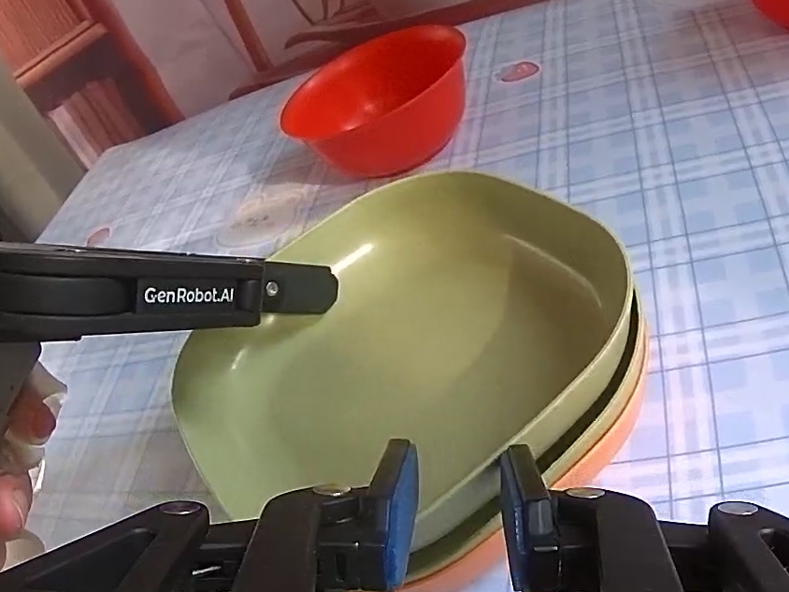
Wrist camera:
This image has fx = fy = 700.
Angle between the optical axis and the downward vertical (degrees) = 52
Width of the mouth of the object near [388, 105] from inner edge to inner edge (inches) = 4.1
